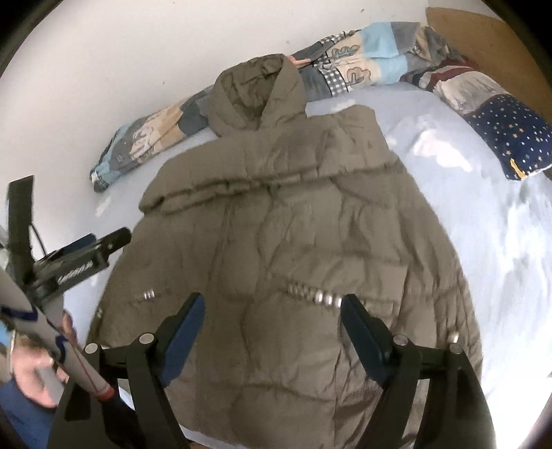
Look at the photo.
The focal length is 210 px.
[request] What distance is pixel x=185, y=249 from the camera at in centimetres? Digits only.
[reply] 28.7
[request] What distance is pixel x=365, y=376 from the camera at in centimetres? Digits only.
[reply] 14.2
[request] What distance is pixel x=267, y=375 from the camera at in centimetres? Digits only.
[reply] 16.4
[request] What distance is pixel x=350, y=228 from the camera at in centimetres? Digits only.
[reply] 22.0
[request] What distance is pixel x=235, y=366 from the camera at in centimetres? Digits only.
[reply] 17.8
